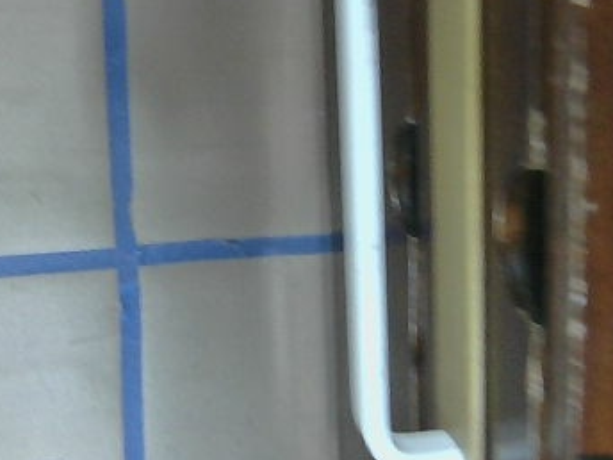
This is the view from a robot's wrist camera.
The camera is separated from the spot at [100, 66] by 36.4 cm.
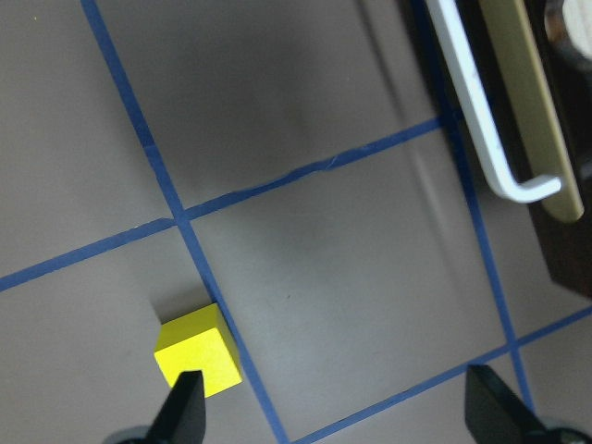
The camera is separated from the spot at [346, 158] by 35.4 cm.
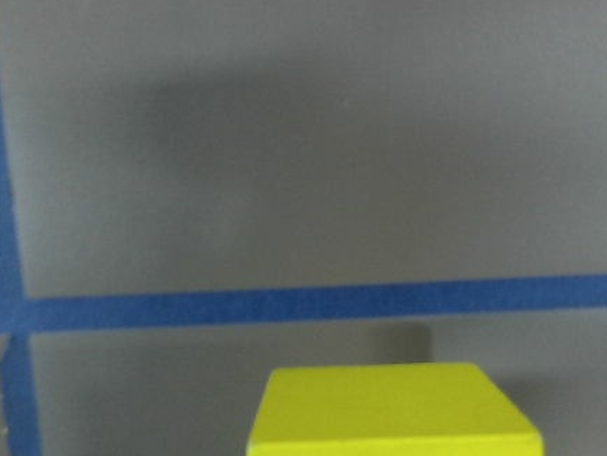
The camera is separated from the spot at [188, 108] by 18.2 cm.
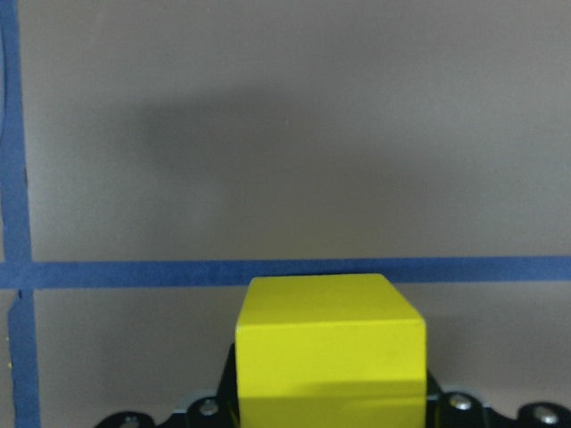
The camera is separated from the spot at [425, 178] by 15.8 cm.
